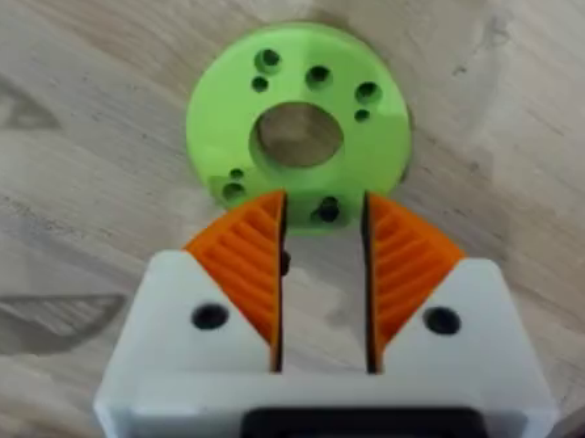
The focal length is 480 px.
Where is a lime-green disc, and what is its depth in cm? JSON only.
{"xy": [299, 63], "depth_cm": 17.8}
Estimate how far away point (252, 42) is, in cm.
17.8
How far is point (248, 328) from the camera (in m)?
0.112
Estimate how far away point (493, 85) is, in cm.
19.7
